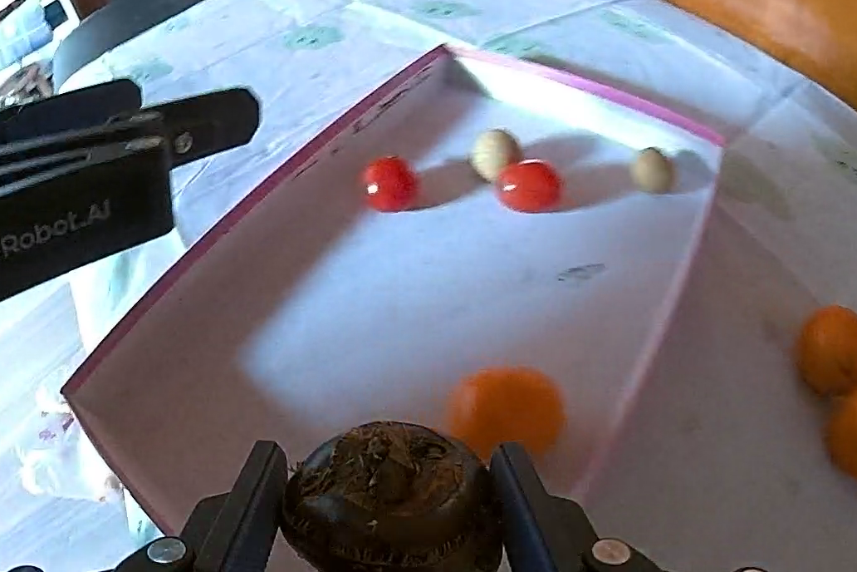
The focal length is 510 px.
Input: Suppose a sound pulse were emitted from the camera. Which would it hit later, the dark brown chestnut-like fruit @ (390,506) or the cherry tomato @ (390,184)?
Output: the cherry tomato
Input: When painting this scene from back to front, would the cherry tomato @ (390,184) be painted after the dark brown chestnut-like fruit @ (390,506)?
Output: no
